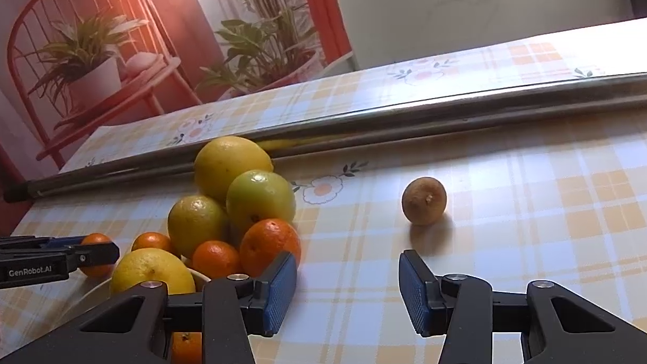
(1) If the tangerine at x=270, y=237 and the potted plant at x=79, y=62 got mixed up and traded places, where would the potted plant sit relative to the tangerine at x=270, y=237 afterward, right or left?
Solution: right
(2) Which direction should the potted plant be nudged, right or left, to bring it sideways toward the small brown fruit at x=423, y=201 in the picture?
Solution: right
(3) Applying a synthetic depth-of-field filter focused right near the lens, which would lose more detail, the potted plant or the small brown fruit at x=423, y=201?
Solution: the potted plant
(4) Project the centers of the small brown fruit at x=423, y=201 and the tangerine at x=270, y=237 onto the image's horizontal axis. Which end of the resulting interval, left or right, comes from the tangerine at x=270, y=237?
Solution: left
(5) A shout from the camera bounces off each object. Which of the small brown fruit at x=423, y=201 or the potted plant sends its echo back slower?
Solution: the potted plant
